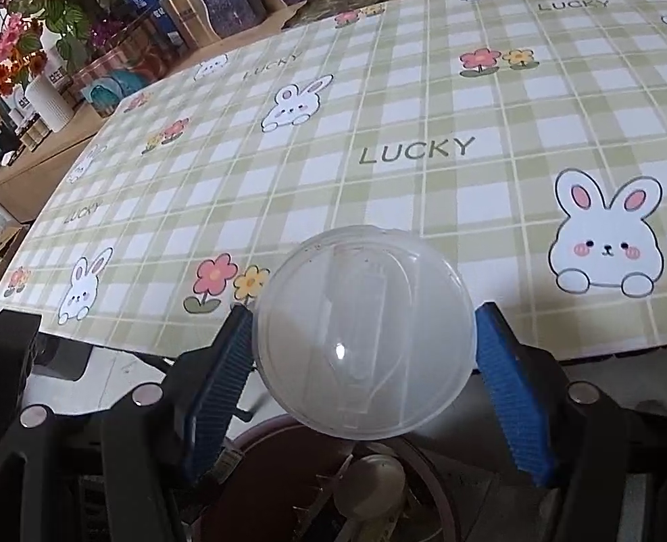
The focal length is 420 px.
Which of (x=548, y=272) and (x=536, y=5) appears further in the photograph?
(x=536, y=5)

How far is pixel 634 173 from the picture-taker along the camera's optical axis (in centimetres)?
21.5

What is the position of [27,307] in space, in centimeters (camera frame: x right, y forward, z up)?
(-39.9, 43.6, -6.3)

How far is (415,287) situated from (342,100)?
32.0cm

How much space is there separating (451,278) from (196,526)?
0.391m

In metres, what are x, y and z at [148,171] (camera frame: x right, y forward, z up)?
(-0.238, 0.484, 0.118)

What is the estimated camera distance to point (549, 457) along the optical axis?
0.063 m

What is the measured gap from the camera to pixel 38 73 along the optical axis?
95.9 centimetres

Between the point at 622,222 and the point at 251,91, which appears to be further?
the point at 251,91

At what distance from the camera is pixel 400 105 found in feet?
1.161

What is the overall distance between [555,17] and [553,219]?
294 mm

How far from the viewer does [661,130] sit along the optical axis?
22.0 cm

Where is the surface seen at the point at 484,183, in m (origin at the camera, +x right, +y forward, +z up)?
(0.102, 0.264, 0.058)

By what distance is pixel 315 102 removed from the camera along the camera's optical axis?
16.38 inches

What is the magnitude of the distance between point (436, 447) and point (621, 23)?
654 millimetres

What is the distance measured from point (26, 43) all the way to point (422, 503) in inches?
54.50

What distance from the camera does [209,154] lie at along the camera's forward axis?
1.446 feet

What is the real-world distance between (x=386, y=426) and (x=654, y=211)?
8.31 inches

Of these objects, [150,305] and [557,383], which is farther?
[150,305]

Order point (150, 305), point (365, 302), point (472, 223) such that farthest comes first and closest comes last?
point (150, 305), point (472, 223), point (365, 302)

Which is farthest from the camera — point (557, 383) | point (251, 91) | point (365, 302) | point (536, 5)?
point (251, 91)

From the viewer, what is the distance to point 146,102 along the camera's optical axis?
26.89 inches

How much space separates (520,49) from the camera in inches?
13.26
